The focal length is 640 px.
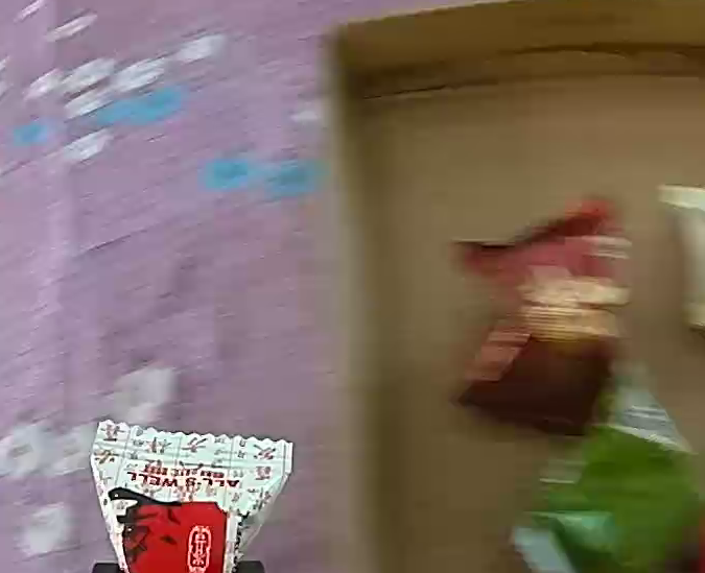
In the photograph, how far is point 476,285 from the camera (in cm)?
21.2

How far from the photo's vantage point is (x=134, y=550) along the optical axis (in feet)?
0.337

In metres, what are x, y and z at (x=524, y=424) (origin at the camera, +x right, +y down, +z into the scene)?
(0.052, 0.038, 0.183)

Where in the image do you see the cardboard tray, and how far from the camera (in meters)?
(390, 210), 0.234 meters

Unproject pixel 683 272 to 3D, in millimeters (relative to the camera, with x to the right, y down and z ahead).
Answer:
(116, -10, 202)

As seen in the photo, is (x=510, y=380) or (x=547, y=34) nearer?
(x=510, y=380)

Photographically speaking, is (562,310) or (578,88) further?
(578,88)

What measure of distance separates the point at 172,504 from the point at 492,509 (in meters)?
0.099

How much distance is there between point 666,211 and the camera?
0.708 feet

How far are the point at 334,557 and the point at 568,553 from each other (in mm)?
75

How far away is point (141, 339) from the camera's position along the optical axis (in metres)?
0.228

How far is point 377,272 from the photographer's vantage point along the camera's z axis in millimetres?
221

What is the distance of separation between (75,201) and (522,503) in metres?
0.225

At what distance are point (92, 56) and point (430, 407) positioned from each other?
0.924 ft

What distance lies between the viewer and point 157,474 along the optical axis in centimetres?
11.5

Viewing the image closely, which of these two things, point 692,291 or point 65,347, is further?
point 65,347

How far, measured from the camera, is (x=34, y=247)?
263mm

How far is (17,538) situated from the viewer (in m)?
0.189
